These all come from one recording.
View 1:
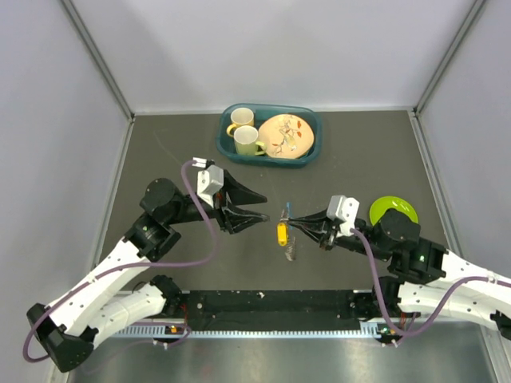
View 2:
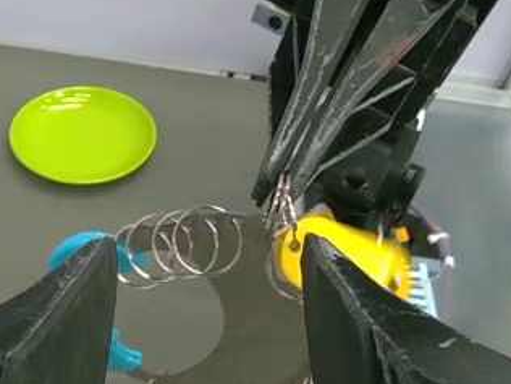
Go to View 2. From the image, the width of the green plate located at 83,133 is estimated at 15.4cm.
